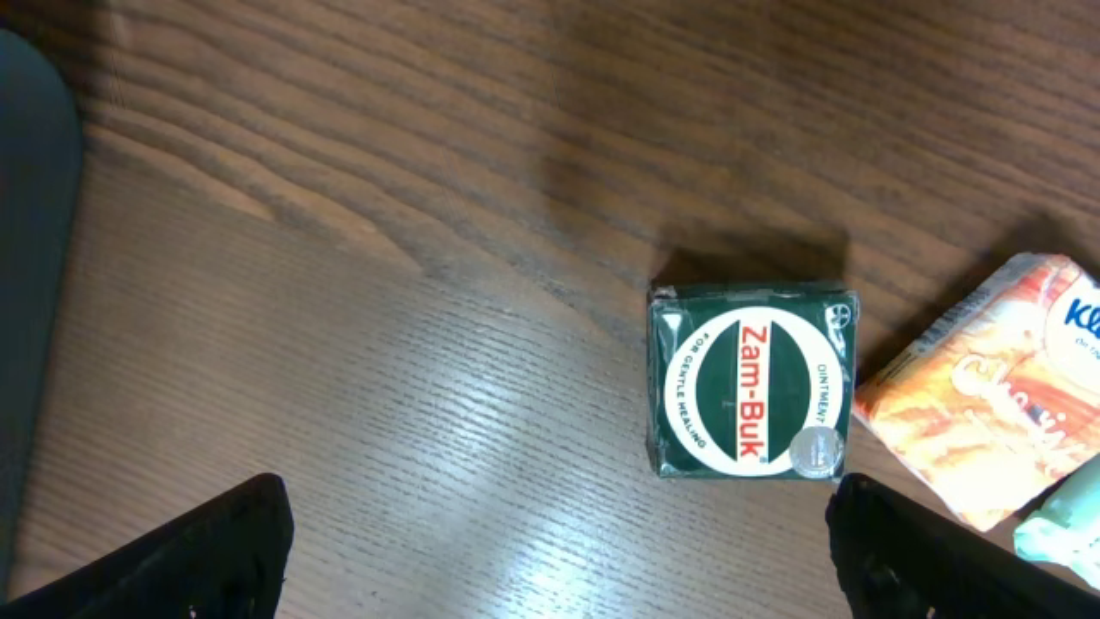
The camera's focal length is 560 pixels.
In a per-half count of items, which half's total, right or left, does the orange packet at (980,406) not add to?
left

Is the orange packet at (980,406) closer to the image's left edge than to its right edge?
no

